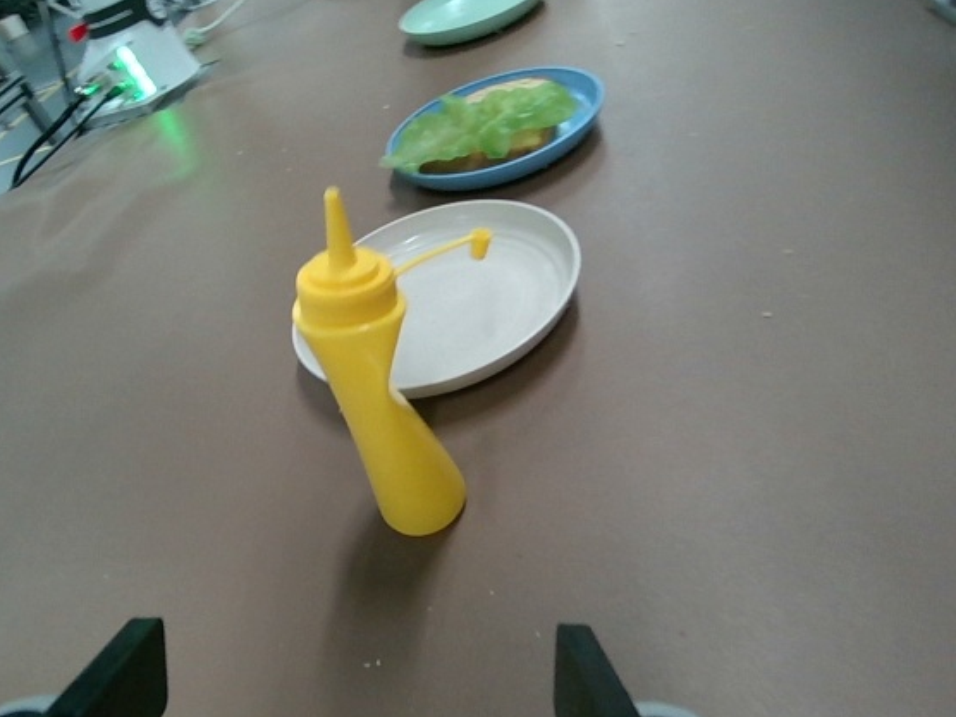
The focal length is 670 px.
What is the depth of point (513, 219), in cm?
48.3
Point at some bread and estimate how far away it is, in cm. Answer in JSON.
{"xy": [533, 138], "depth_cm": 55.4}
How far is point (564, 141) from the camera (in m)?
0.53
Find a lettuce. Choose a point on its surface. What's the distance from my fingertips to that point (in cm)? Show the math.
Where the fingertips would meet: pixel (366, 637), depth ≈ 16.4 cm
Lettuce: pixel (461, 129), depth ≈ 57.3 cm
Forward = object depth - fingertip depth = 57.3 - 16.4 = 40.9 cm
Right of the fingertips ≈ 5.5 cm
Down from the fingertips ≈ -28.9 cm
Distance = √(forward² + right² + down²) = √(40.9² + 5.5² + (-28.9)²) = 50.4 cm
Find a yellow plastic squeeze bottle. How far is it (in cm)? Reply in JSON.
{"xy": [349, 306], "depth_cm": 25.1}
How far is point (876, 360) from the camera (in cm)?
32.7
